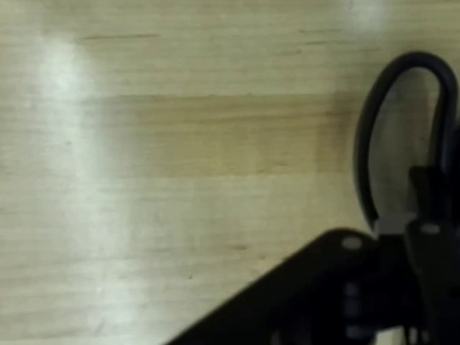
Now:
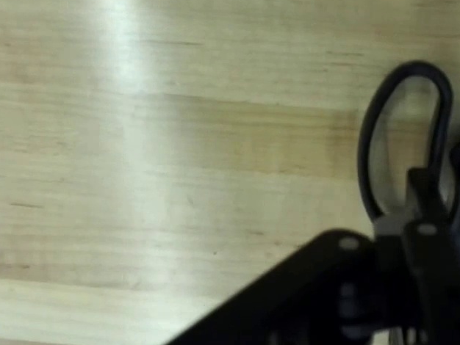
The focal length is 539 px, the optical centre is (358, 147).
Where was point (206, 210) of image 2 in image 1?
[176, 227]
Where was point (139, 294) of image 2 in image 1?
[103, 340]
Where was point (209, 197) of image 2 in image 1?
[178, 211]
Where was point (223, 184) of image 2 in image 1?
[193, 194]
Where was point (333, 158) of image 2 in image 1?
[317, 149]
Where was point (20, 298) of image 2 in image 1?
out of view
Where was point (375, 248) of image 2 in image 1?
on the gripper
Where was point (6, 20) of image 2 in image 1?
out of view
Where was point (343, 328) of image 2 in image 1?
on the gripper
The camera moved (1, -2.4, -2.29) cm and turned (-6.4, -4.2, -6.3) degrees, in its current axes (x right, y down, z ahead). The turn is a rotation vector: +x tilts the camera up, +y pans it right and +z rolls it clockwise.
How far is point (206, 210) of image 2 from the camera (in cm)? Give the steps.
Same point in image 1: (176, 227)
Lens distortion: small
Without the rotation = (176, 227) rotated by (6.4, 4.2, 6.3) degrees = (216, 148)
Disparity in y = 148 - 210 = -62 px
Pixels from centre = 148 - 147 = 1 px
Depth = (focal length * move down - pixels from centre * move ahead) / disparity = (539 * (-2.4) - 1 * (-2.29)) / (-62) = (-1293.6 - (-2.29)) / (-62) = -1291.31 / (-62) = 20.8 cm
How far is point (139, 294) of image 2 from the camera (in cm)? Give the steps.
Same point in image 1: (103, 340)
Lens distortion: small
Without the rotation = (103, 340) rotated by (6.4, 4.2, 6.3) degrees = (141, 245)
Disparity in y = 245 - 294 = -49 px
Pixels from centre = 245 - 147 = 98 px
Depth = (focal length * move down - pixels from centre * move ahead) / disparity = (539 * (-2.4) - 98 * (-2.29)) / (-49) = (-1293.6 - (-224.42)) / (-49) = -1069.18 / (-49) = 21.8 cm
